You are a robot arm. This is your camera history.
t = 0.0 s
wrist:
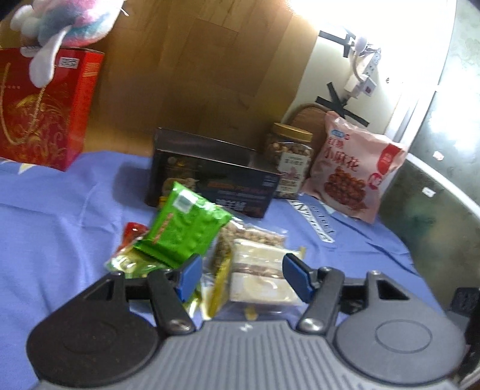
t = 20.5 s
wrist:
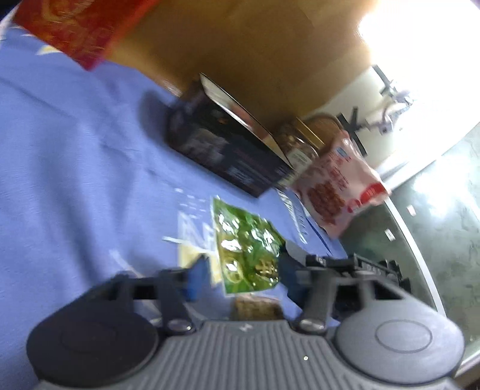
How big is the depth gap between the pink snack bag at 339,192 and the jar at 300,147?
9.8 cm.
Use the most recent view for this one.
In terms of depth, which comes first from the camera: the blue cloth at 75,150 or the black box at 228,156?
The blue cloth.
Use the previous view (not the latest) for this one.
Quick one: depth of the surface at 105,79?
31.6 cm.
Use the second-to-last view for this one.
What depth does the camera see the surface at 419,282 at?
40.3 cm.
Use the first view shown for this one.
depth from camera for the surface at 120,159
36.1 cm.
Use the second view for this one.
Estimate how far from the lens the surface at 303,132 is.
45.7 cm.
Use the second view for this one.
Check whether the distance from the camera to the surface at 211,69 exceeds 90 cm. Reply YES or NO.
NO.
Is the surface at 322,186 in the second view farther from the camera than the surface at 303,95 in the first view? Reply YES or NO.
YES.
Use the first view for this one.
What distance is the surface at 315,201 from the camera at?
52.3 cm.
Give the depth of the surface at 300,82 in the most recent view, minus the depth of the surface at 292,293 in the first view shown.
21.0 cm.
